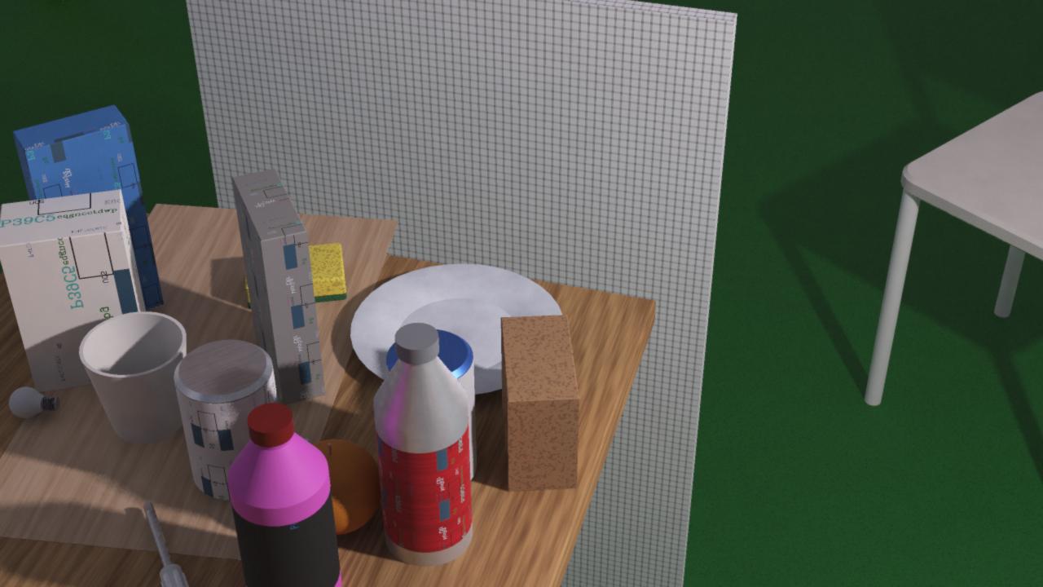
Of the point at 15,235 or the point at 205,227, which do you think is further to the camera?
the point at 205,227

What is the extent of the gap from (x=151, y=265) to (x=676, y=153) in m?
0.60

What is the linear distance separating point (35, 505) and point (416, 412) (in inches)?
13.67

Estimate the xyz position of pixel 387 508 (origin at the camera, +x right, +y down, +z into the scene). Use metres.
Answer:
(-0.099, 0.158, 1.044)

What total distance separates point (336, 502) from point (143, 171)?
216.2 cm

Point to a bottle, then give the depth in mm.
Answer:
(423, 453), 992 mm

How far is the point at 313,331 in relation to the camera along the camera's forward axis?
1.17 metres

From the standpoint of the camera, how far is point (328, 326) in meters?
1.29

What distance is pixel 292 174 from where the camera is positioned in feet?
5.75

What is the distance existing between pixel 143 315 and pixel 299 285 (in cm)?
14.1

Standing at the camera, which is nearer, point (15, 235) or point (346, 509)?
point (346, 509)

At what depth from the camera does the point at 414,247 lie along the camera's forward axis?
1763 millimetres

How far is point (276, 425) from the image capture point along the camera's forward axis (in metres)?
0.94

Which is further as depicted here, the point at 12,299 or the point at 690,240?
the point at 690,240

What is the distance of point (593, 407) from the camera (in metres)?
1.20

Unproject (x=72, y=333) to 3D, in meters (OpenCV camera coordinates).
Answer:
(-0.378, 0.034, 1.193)

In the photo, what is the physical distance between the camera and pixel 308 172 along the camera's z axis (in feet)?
5.72

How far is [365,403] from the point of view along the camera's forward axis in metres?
1.21

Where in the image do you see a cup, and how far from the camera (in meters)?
(134, 352), 1.190 meters
